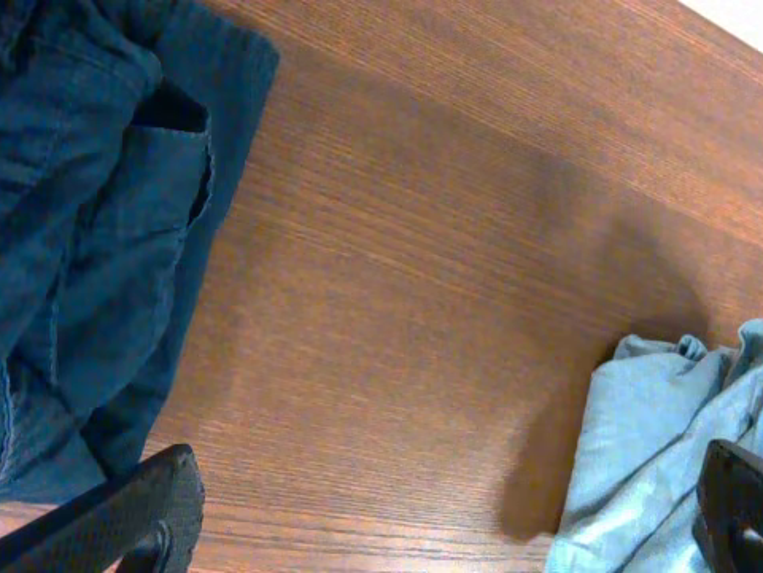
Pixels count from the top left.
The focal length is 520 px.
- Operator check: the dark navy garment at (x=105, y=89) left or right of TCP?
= left
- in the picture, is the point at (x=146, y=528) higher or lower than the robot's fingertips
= lower
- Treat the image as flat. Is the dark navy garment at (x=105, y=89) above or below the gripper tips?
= above
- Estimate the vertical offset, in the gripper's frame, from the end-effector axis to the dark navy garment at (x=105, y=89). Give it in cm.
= 6 up
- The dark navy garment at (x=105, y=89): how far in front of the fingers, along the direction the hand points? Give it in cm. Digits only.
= 12
